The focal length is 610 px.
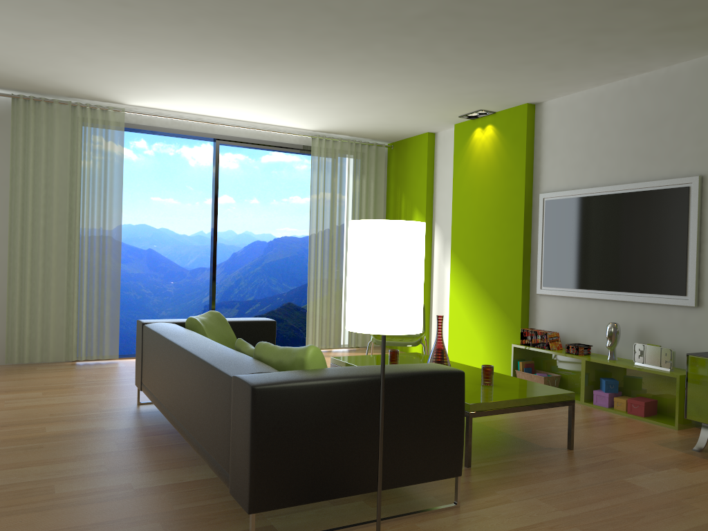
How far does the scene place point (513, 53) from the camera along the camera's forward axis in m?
4.45

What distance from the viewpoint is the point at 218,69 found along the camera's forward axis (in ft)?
16.5

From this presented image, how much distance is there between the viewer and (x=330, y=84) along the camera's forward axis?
5358mm

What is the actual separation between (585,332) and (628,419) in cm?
95

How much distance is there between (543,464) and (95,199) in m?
4.92

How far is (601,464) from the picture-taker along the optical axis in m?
3.43

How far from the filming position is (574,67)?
471 centimetres

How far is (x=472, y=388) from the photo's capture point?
3706mm

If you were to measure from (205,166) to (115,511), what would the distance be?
1103 cm

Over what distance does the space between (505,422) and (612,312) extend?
1.46 meters

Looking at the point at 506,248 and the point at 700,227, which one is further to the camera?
the point at 506,248

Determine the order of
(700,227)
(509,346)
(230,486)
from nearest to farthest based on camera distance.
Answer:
(230,486) < (700,227) < (509,346)

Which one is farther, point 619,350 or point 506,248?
point 506,248

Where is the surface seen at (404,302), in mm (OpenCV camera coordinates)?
(176, 128, 2122)

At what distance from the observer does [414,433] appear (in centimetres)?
261

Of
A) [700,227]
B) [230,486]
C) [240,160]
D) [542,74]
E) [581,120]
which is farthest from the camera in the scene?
[240,160]

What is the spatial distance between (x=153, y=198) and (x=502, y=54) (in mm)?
9618

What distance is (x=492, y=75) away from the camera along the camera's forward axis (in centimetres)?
496

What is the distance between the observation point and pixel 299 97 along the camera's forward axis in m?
5.80

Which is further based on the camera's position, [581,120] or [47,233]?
[47,233]

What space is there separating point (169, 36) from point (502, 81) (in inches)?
105

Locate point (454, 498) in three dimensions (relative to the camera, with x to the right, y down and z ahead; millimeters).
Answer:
(472, 1091, 2875)

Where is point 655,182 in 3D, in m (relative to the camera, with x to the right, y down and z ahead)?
(2.30, -0.63, 4.67)
